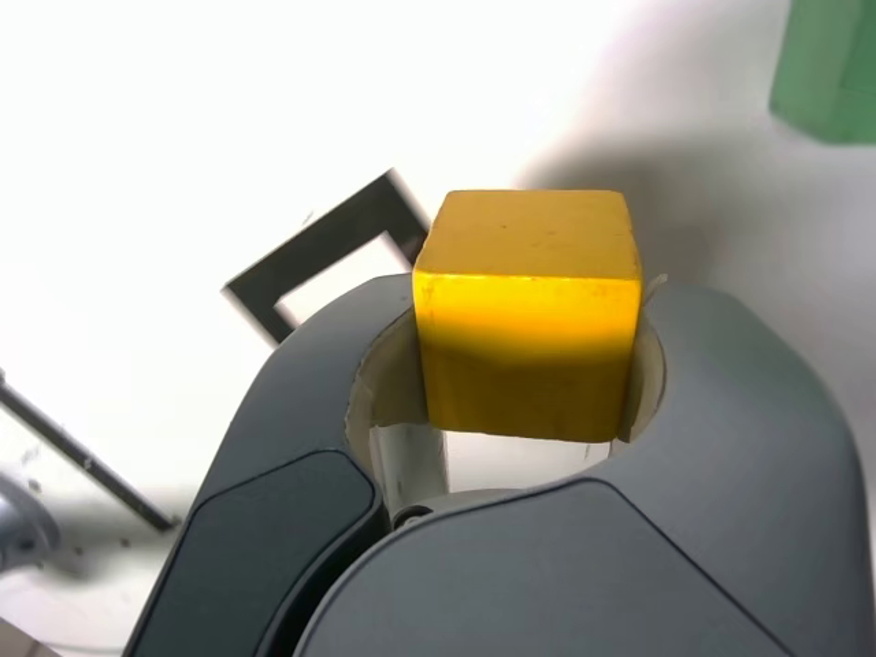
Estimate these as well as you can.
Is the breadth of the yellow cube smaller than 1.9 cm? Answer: No
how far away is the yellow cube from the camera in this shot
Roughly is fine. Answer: Around 9 cm.
